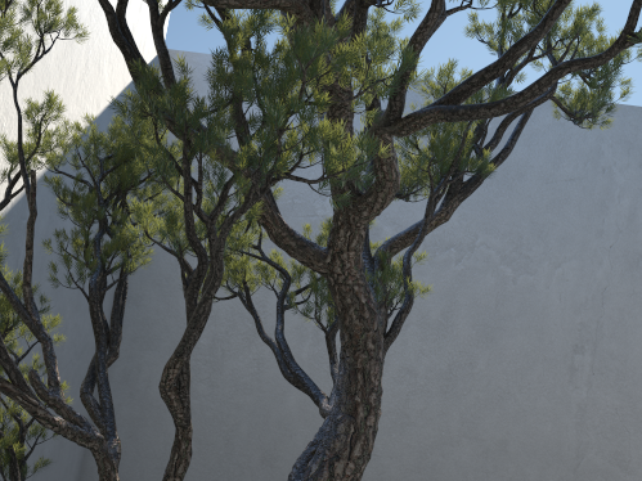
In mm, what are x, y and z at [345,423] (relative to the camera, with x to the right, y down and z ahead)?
(64, 480, 2957)

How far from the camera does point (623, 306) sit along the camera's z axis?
578 cm

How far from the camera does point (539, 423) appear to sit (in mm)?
5737

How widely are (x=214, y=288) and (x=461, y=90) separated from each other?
69 cm

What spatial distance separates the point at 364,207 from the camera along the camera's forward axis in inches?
115

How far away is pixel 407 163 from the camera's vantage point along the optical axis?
3.58 meters

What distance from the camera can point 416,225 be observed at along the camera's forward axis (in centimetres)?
339

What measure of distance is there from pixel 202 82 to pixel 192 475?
7.02 ft

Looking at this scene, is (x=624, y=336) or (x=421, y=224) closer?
(x=421, y=224)

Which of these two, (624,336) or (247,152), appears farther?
(624,336)

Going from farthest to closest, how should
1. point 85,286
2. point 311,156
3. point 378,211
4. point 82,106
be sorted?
point 85,286 → point 82,106 → point 378,211 → point 311,156

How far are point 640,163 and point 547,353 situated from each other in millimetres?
1067

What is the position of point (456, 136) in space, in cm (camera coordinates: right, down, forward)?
(40, -30, 343)

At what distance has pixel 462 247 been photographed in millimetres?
5951

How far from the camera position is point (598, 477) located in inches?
222

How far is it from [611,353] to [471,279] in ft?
2.58

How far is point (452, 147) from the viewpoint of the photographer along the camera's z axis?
3235mm

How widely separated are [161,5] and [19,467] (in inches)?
56.9

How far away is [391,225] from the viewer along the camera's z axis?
6.02 metres

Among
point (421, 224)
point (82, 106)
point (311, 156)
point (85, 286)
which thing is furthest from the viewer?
point (85, 286)

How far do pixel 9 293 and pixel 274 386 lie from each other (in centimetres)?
295

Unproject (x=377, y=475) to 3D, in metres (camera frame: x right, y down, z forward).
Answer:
(0.29, 1.21, 5.80)

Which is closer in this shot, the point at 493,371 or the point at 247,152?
the point at 247,152
